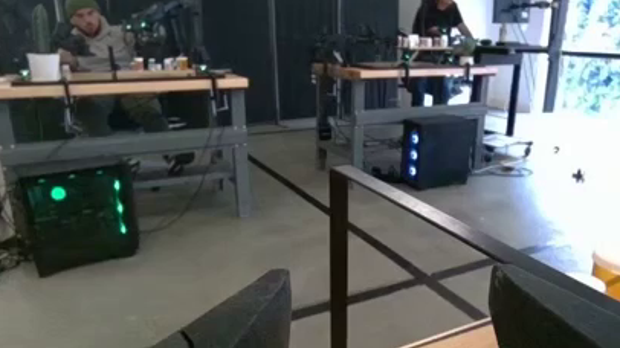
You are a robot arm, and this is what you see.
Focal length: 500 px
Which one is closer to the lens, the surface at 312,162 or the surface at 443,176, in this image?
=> Looks like the surface at 443,176.
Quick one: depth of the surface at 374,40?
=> Close to 10.1 ft.
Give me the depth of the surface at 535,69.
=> Estimated at 15.2 ft.
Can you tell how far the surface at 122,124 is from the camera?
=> 8.9 ft, roughly.
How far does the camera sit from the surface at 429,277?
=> Depth: 7.0 ft.
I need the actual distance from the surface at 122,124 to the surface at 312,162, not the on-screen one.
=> I'd say 5.4 ft.
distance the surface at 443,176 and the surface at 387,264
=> Approximately 3.8 ft.
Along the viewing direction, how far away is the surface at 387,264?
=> Approximately 7.5 ft.
